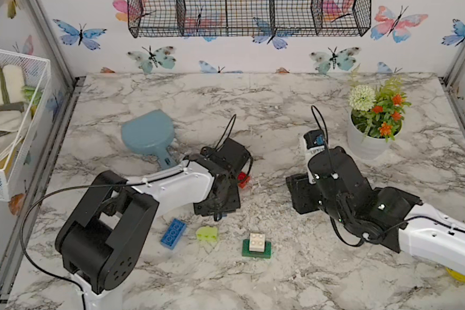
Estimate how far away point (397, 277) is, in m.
0.86
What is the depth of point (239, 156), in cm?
80.7
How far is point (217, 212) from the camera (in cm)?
87.2
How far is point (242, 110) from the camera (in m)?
1.17
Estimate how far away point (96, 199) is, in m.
0.52
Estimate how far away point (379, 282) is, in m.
0.86
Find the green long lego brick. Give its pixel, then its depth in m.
(266, 253), 0.881 m
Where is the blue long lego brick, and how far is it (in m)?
(172, 234), 0.907 m
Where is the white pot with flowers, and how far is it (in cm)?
(375, 118), 96.2 cm
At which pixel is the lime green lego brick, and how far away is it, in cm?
(205, 233), 90.0 cm
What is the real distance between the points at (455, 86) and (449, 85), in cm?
1.6
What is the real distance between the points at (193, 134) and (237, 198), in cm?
30.1
